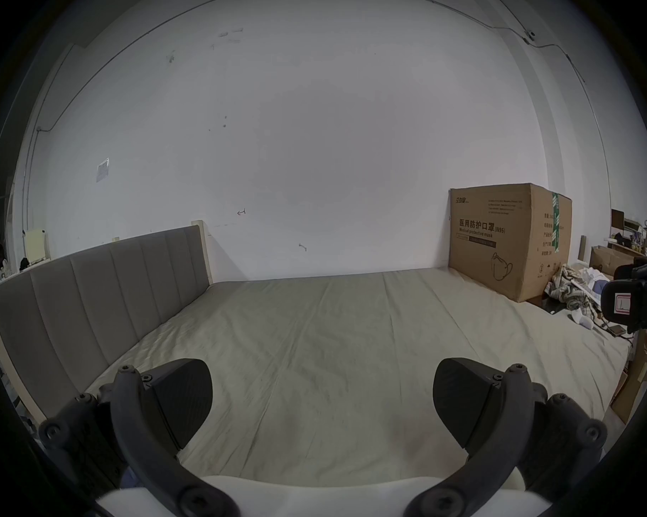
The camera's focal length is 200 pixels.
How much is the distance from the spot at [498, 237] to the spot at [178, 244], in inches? Approx. 59 in
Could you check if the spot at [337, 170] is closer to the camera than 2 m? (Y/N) Y
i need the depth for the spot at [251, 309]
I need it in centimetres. Approx. 74 cm
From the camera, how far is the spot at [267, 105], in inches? Approx. 36 in
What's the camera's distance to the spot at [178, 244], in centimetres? Approx. 79 cm
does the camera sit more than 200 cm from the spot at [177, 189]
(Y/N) N
